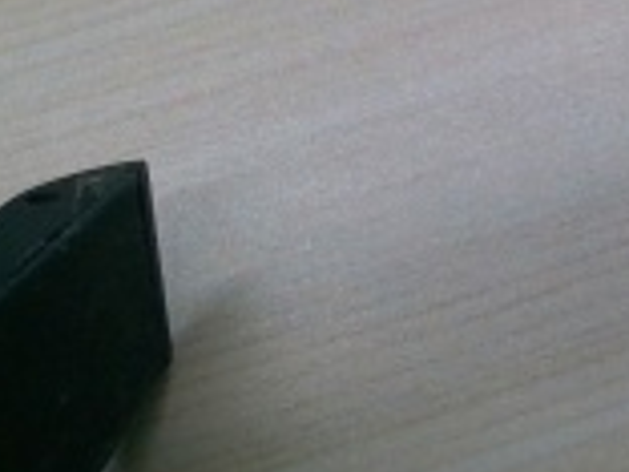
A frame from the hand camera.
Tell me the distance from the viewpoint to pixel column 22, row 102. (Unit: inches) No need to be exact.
around 5 in
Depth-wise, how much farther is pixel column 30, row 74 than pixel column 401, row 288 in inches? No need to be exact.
around 1 in
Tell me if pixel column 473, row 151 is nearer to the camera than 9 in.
yes
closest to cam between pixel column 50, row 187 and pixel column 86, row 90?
pixel column 50, row 187
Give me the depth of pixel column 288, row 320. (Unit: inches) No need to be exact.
around 4 in
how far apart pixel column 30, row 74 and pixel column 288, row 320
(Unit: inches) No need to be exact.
around 2 in
